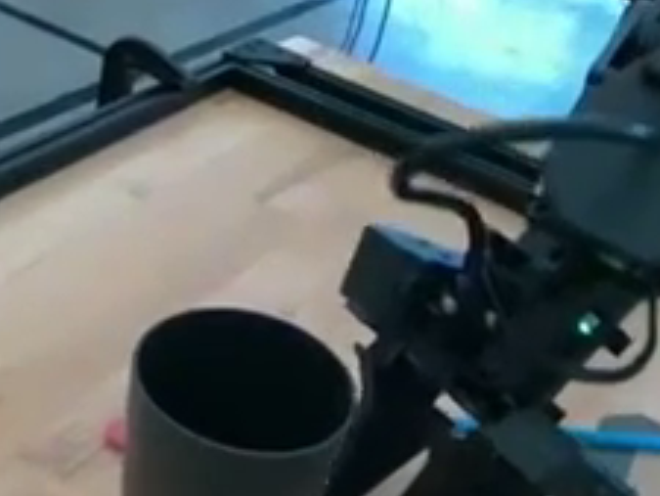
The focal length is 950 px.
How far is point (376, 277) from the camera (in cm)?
38.7
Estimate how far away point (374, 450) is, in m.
0.443
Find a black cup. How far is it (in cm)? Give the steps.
Pixel: (239, 418)
Opposite edges: (123, 464), (325, 478)
Size in the image = √((325 - 123)² + (478 - 464)²) = 202 px
Actual size ≈ 6.8 cm
Depth = focal length · actual size / size in the image = 950 · 6.8 / 202 = 32.0 cm
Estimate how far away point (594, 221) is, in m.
0.314
